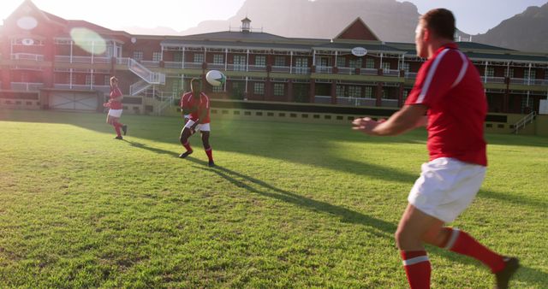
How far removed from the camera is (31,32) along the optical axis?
4322 cm

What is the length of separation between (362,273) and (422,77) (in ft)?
6.04

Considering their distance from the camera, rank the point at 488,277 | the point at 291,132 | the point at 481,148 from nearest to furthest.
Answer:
the point at 481,148
the point at 488,277
the point at 291,132

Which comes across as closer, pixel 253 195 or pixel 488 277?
pixel 488 277

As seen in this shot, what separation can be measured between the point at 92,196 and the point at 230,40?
136ft

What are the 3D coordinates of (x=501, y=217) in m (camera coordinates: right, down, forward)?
(3.15, 1.02, 5.50)

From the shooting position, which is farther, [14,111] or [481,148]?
[14,111]

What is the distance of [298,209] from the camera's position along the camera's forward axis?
18.1 feet

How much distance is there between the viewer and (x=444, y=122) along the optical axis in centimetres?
255

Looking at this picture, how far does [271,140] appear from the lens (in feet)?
50.9

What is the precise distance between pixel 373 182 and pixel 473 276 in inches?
167

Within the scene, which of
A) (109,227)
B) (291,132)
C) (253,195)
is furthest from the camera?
(291,132)

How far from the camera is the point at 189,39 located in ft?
145

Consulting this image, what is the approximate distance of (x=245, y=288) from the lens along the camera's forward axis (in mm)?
3107

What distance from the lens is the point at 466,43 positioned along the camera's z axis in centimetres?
4709

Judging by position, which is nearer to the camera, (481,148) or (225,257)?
(481,148)

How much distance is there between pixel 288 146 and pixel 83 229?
31.6 ft

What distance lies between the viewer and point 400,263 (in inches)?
147

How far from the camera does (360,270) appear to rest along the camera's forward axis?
3514 millimetres

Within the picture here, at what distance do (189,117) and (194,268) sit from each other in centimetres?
660

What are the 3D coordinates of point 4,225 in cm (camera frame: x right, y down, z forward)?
(-283, 85, 418)

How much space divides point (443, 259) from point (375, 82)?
38915 mm

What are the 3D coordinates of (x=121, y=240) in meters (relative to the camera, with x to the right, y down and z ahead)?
(-1.52, 0.96, 3.93)
